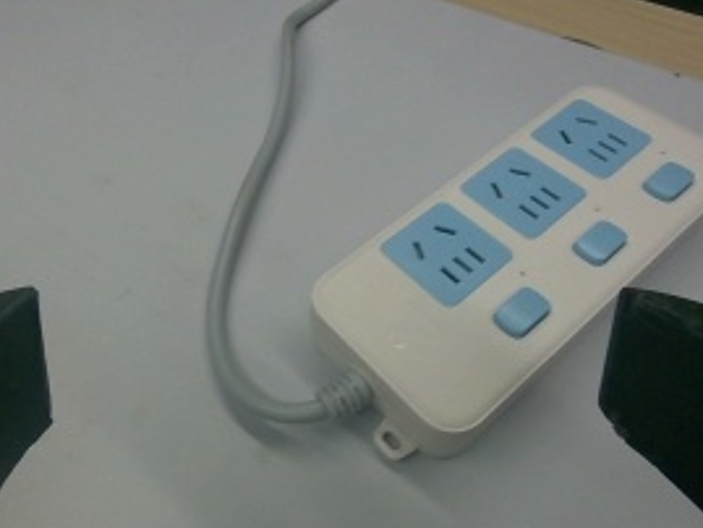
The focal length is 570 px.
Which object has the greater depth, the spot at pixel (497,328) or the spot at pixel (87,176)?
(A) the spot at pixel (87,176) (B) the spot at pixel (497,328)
A
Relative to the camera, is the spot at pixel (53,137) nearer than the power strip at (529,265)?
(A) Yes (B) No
B
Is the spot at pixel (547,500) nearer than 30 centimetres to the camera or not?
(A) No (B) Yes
B
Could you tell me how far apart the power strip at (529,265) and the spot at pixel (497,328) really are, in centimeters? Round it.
3 centimetres
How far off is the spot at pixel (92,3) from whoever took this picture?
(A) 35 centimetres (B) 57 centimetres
A
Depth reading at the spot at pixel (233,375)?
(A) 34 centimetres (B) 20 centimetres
B
